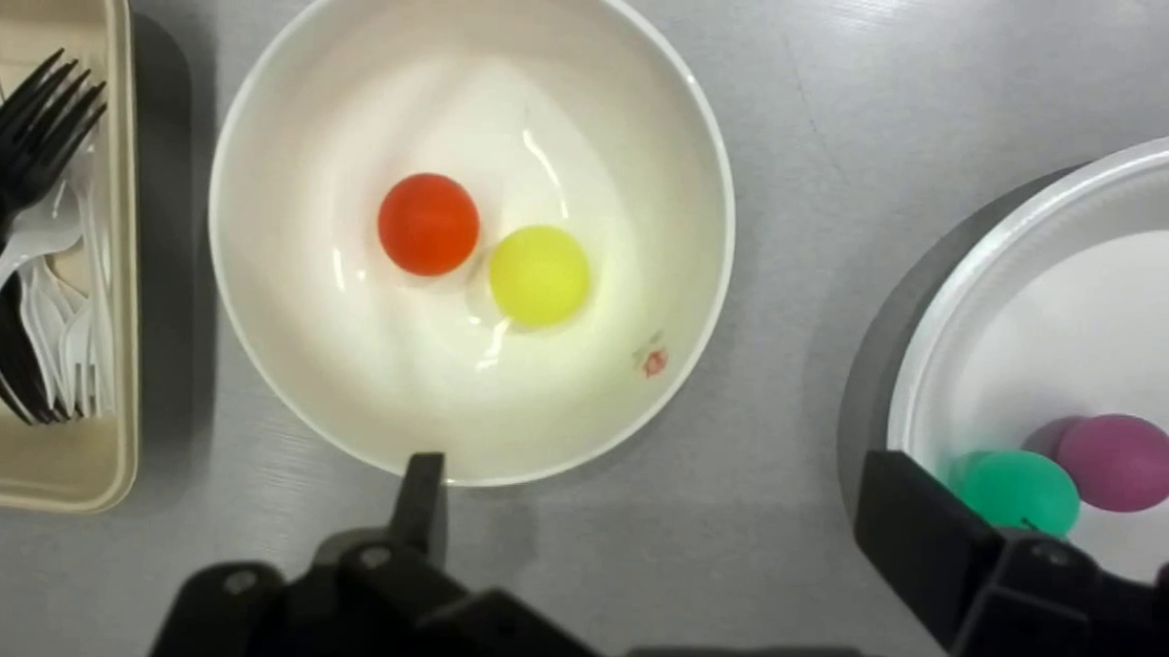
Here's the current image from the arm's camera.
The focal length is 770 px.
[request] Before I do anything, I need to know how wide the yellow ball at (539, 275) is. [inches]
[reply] Roughly 1.5in
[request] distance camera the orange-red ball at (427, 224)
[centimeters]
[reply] Roughly 29.0cm
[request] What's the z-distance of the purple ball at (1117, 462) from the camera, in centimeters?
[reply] Roughly 30.3cm
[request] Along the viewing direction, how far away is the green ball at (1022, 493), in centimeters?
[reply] Roughly 30.7cm
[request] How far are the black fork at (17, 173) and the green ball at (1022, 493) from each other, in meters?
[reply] Roughly 0.418m
